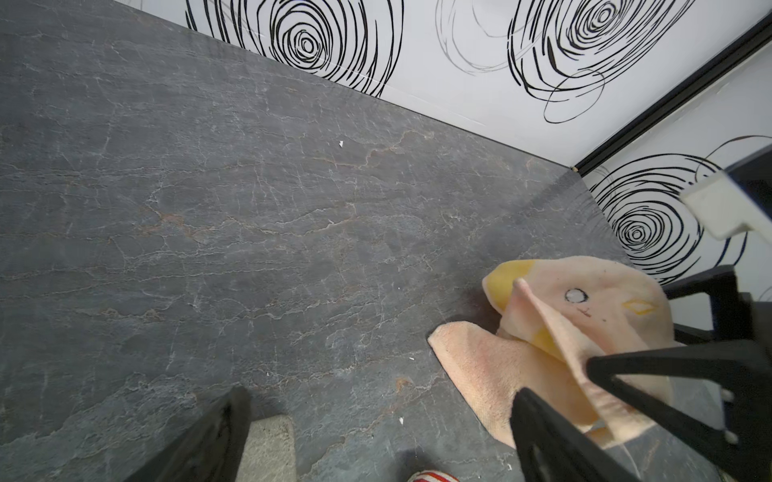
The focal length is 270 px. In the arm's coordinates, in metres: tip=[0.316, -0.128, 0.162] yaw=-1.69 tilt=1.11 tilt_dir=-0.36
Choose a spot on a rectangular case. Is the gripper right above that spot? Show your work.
Rectangular case: at (269, 450)
Going straight down, the gripper lands at: (298, 417)
Error right in the image ≈ -0.021 m
Error up in the image ≈ -0.019 m
Image right, in the arm's axes = (cos(yaw), sin(yaw)) = (cos(-1.69), sin(-1.69)) = (-0.119, -0.993)
Image up, in the arm's axes = (-sin(yaw), cos(yaw)) = (0.993, -0.119)
Move = error right * image right + error up * image up = -0.021 * (-0.119, -0.993) + (-0.019) * (0.993, -0.119) = (-0.016, 0.023) m
Goal = tip + move = (0.316, -0.128) + (-0.016, 0.023) = (0.300, -0.105) m
Length of the move = sqrt((-0.016)^2 + 0.023^2) = 0.028 m
Lined up (within 0.02 m)? 0.028 >= 0.02, so no
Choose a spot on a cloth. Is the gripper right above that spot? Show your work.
Cloth: at (522, 364)
Going straight down, the gripper lands at: (298, 417)
Error right in the image ≈ 0.203 m
Error up in the image ≈ 0.043 m
Image right, in the arm's axes = (cos(yaw), sin(yaw)) = (cos(-1.69), sin(-1.69)) = (-0.119, -0.993)
Image up, in the arm's axes = (-sin(yaw), cos(yaw)) = (0.993, -0.119)
Move = error right * image right + error up * image up = 0.203 * (-0.119, -0.993) + 0.043 * (0.993, -0.119) = (0.019, -0.207) m
Goal = tip + move = (0.316, -0.128) + (0.019, -0.207) = (0.335, -0.335) m
Length of the move = sqrt(0.019^2 + (-0.207)^2) = 0.208 m
Lined up (within 0.02 m)? 0.208 >= 0.02, so no
